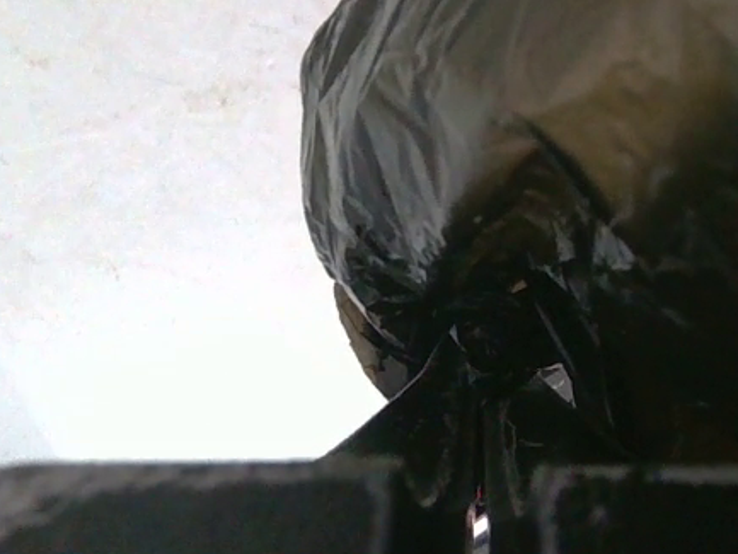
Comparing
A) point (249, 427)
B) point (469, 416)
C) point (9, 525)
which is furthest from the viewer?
point (249, 427)

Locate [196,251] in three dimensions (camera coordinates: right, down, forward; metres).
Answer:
(-0.070, -0.011, 0.322)

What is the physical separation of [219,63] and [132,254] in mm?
86

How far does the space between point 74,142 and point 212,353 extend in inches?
3.97

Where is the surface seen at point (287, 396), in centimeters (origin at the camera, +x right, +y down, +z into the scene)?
(-3.5, 5.3, 34.1)

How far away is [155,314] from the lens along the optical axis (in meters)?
0.322

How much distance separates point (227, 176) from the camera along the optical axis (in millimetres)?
321

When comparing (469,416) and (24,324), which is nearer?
(469,416)

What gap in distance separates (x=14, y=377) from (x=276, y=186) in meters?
0.125

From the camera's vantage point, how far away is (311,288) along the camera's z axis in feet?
1.106

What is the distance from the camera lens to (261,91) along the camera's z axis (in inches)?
12.55

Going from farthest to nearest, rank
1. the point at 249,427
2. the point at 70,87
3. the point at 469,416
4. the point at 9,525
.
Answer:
the point at 249,427
the point at 70,87
the point at 469,416
the point at 9,525

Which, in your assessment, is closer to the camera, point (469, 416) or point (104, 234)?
point (469, 416)

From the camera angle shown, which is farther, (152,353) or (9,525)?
(152,353)

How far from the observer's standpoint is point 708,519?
0.100ft

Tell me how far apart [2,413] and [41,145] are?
0.105m

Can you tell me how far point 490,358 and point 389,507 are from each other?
0.250ft

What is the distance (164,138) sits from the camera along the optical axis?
31.2 centimetres

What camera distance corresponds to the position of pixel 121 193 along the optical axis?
31.2cm

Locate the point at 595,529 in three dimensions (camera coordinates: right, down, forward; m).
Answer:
(0.010, 0.011, 0.031)

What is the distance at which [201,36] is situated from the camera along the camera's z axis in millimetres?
310

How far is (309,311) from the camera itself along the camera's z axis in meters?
0.338

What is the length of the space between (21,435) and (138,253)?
0.083m
